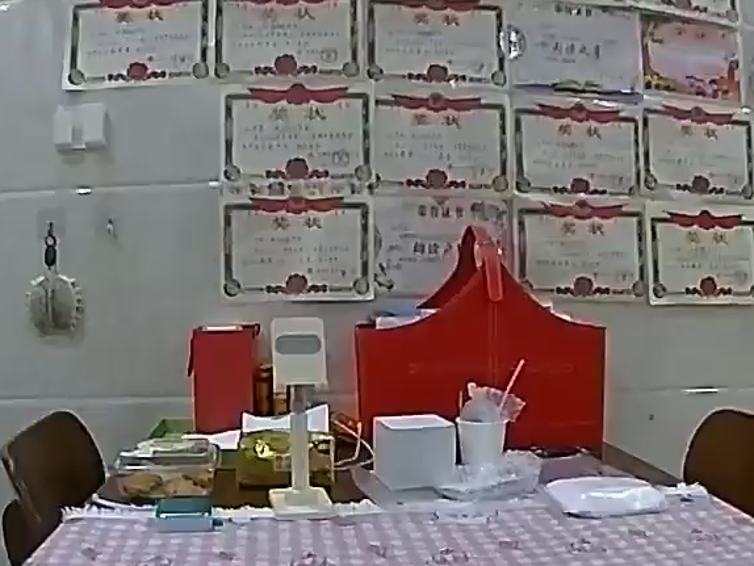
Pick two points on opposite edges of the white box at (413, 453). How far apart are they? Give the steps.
Real span ≈ 11.3 cm
Edge pixels: (374, 455), (457, 452)
Span in pixels = √((457 - 374)² + (455 - 452)²) = 83 px
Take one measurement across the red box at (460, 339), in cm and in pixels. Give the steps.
Real span ≈ 41.8 cm
Edge pixels: (353, 335), (605, 346)
Span in pixels = √((605 - 353)² + (346 - 335)²) = 252 px
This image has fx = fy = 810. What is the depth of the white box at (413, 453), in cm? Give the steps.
Distance = focal length × real span / span in pixels = 810 × 11.3 / 83 = 110.3 cm
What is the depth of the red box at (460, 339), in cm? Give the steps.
Distance = focal length × real span / span in pixels = 810 × 41.8 / 252 = 134.4 cm
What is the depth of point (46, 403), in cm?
144.5
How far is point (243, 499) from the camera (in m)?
1.030
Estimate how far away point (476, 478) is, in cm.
102.0
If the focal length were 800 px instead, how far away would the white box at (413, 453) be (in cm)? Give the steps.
Distance = focal length × real span / span in pixels = 800 × 11.3 / 83 = 108.9 cm
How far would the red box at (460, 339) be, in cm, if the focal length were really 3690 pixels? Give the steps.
Distance = focal length × real span / span in pixels = 3690 × 41.8 / 252 = 612.1 cm
